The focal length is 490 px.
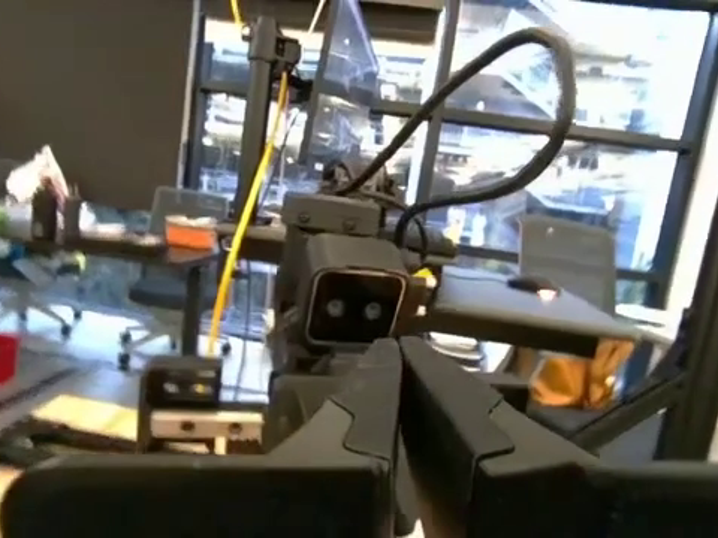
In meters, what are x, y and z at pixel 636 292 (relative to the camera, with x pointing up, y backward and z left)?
(-0.150, -3.167, -1.786)

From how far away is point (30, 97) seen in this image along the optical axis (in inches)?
111.72

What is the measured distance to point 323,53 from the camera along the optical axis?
95.5 cm

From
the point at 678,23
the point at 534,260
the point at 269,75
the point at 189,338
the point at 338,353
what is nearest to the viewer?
the point at 338,353

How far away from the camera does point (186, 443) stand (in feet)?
0.715

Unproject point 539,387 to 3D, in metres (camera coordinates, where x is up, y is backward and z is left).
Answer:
(-0.362, -1.485, -0.547)

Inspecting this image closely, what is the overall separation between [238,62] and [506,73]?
5.513ft

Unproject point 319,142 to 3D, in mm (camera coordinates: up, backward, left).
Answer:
(271, -1039, 86)

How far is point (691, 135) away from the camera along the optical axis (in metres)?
2.978

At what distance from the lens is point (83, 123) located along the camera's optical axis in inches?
112.27

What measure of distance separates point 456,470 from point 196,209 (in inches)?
106.96

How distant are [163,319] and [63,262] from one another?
635 millimetres

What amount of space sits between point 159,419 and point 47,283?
2896mm

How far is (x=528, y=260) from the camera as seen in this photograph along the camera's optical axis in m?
1.683

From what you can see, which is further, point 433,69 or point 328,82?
point 433,69

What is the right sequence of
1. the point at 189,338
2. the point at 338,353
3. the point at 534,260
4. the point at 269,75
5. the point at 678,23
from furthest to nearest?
the point at 678,23
the point at 189,338
the point at 534,260
the point at 269,75
the point at 338,353

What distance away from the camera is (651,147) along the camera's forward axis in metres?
3.029

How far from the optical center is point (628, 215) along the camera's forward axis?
312.7 cm

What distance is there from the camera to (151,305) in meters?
2.463

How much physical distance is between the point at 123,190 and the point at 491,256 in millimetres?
2342

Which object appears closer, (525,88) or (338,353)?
(338,353)

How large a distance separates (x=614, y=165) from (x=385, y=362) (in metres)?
3.475

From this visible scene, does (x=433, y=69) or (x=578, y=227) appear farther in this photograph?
(x=433, y=69)
